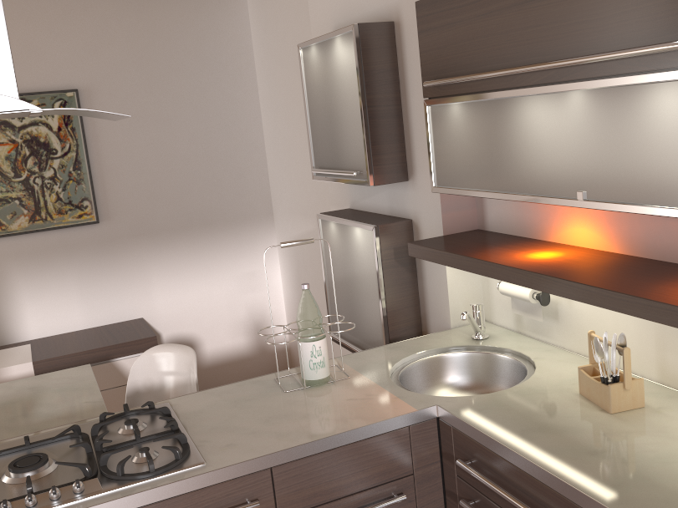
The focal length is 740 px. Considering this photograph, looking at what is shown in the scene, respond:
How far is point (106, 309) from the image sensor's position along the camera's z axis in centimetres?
463

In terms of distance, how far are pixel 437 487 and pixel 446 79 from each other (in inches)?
45.9

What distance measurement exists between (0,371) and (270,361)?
175 cm

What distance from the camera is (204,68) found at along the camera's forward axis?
15.3ft

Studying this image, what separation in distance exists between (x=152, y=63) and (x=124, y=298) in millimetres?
1459

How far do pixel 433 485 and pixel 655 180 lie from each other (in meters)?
1.06

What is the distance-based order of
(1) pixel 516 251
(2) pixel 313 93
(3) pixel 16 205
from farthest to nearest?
(3) pixel 16 205 > (2) pixel 313 93 > (1) pixel 516 251

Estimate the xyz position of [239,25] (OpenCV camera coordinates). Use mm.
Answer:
(-634, -1460, 4723)

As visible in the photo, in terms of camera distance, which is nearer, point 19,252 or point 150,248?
point 19,252

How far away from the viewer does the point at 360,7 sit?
2969 mm

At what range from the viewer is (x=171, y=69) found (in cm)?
460

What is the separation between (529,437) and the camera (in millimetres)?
1810

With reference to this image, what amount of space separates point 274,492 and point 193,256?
3.05 meters

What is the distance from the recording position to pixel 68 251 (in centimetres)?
450

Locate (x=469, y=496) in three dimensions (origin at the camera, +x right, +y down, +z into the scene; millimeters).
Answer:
(349, 648, 1985)

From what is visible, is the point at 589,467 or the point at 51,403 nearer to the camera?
the point at 589,467

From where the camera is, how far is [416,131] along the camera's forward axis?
8.95 feet

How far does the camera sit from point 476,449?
191cm

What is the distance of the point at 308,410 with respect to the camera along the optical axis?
2.13m

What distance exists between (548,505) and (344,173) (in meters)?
1.61

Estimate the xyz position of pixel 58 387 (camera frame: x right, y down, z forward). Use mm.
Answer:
(-1133, 539, 3051)

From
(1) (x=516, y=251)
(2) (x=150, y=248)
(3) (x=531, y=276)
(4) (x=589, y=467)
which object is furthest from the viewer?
(2) (x=150, y=248)

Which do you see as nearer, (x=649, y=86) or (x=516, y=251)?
(x=649, y=86)
